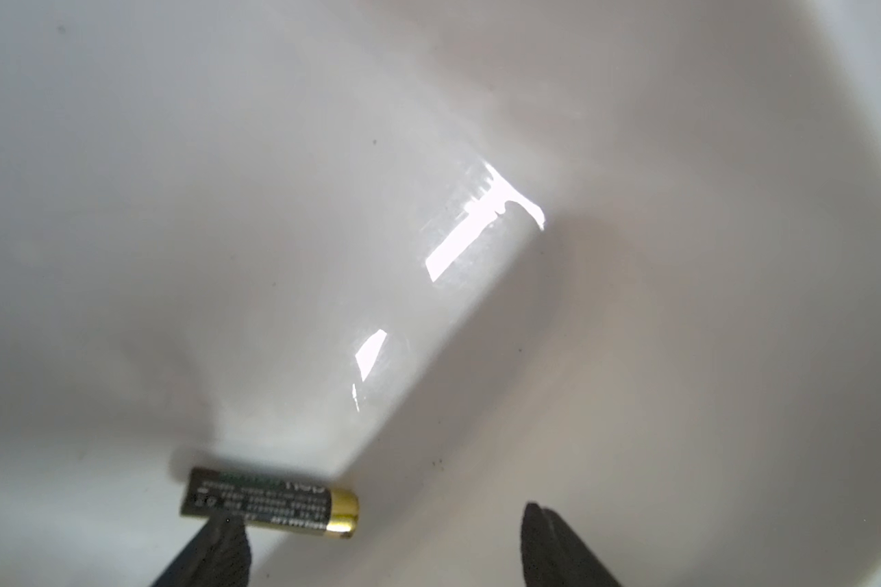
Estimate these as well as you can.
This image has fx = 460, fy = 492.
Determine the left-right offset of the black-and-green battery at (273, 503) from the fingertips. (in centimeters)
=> It's 3.0 centimeters to the left.
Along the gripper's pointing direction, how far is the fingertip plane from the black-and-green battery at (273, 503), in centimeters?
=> Roughly 2.1 centimeters.
